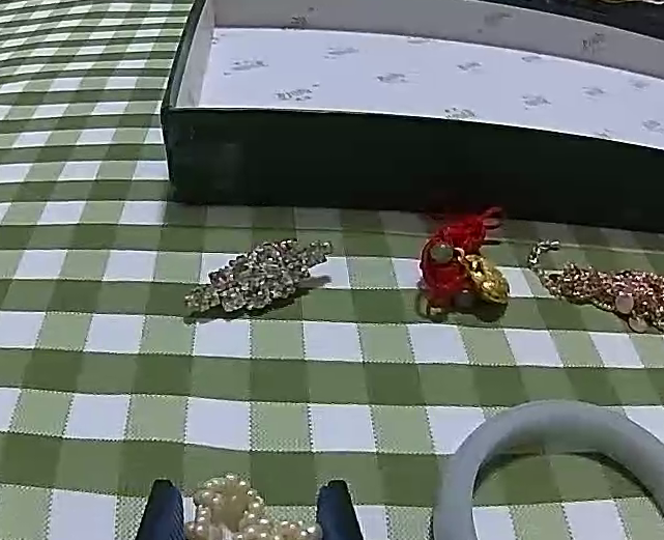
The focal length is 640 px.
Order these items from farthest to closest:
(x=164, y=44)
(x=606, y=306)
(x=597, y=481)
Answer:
(x=164, y=44) → (x=606, y=306) → (x=597, y=481)

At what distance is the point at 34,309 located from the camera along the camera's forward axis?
16.6 cm

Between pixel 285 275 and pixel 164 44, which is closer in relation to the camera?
pixel 285 275

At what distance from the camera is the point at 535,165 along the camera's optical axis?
0.690 feet

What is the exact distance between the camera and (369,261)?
197 millimetres

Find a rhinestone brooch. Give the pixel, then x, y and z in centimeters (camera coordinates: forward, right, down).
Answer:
(257,278), at (18.0, -2.1, 0.2)

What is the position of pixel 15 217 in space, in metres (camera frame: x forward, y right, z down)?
(0.200, -0.108, -0.020)

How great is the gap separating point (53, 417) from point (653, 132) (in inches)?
12.70

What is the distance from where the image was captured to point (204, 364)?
0.515ft

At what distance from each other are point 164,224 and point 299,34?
8.12 inches

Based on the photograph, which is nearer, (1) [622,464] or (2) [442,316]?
(1) [622,464]

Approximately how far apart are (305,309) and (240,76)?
0.550 feet

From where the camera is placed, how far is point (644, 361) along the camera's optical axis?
17.6cm

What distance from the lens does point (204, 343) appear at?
0.163 m

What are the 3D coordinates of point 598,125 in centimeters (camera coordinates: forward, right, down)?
(30.9, 14.0, -7.7)

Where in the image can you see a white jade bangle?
(578, 532)

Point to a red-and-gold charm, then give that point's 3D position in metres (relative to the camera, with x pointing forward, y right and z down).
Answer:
(459,273), at (0.182, 0.037, 0.000)

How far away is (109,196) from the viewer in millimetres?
214

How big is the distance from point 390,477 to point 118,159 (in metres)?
0.163

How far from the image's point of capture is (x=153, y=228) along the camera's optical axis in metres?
0.201
